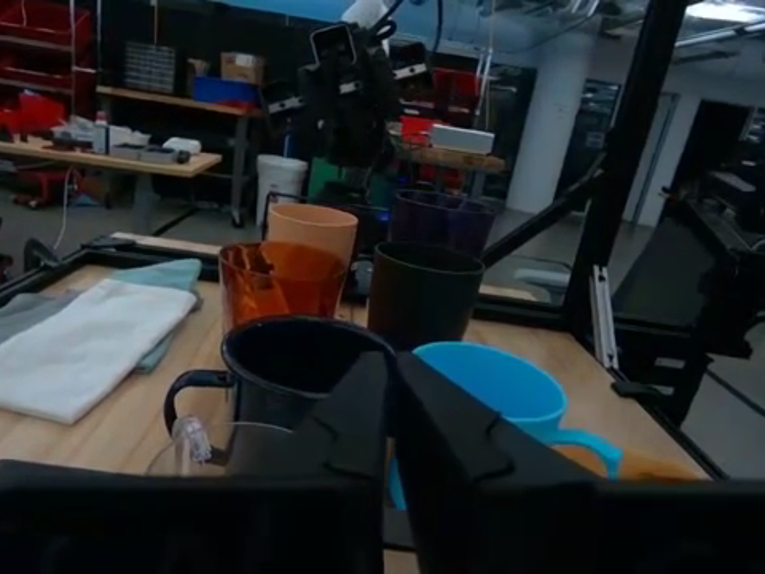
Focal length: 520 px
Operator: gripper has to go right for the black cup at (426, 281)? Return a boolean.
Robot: True
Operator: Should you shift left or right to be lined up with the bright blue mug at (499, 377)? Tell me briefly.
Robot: Hmm, right.
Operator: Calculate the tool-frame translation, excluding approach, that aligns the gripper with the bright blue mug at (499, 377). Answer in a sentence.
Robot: It's 7.6 cm to the right and 9.2 cm down in the gripper's frame.
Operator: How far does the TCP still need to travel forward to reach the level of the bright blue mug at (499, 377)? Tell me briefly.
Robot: The bright blue mug at (499, 377): 16.6 cm.
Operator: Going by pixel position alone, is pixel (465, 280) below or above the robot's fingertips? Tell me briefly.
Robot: Pixel (465, 280) appears above the robot's fingertips in the picture.
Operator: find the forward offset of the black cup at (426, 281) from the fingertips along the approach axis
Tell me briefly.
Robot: The black cup at (426, 281): 21.5 cm.
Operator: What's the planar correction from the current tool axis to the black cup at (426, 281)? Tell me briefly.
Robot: Move 3.8 cm to the right and 5.1 cm down.
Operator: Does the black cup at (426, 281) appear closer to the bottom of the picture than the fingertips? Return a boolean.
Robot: False.
